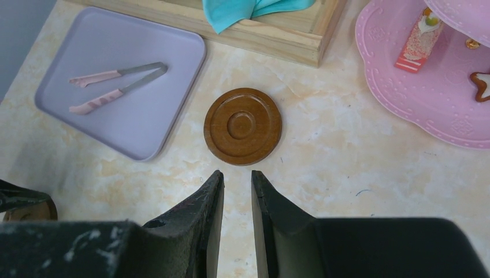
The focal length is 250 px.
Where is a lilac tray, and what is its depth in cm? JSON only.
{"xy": [114, 40], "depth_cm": 45.5}
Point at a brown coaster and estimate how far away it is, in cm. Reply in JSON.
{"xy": [242, 121], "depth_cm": 34.8}
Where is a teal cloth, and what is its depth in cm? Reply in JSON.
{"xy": [225, 11], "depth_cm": 33.4}
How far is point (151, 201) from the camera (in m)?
0.367
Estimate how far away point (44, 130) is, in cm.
46.0
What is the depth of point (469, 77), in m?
0.284
